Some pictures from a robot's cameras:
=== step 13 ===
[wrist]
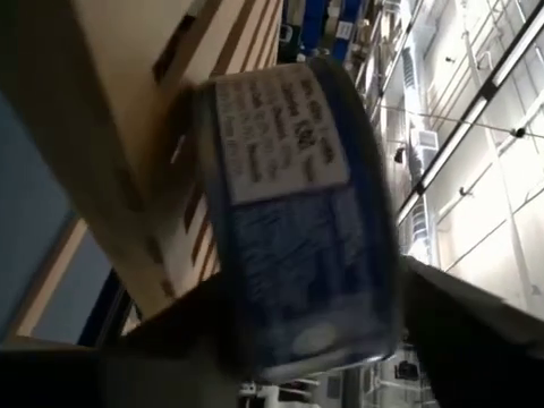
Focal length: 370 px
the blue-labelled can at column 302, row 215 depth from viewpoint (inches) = 3
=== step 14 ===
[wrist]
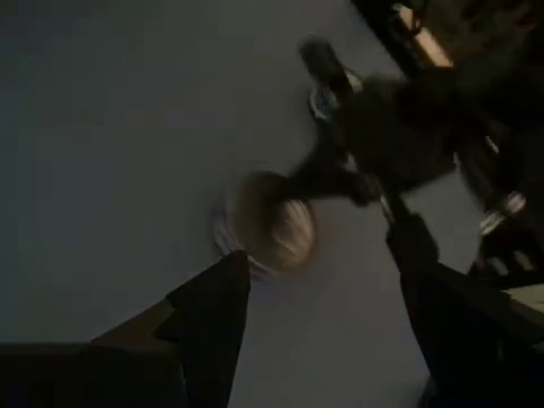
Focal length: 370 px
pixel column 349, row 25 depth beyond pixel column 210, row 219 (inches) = 9
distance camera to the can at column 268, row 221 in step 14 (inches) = 12
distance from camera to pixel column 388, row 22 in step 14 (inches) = 23
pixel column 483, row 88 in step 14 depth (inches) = 8
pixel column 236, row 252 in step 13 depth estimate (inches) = 3
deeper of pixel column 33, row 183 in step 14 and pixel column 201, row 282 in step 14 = pixel column 33, row 183 in step 14
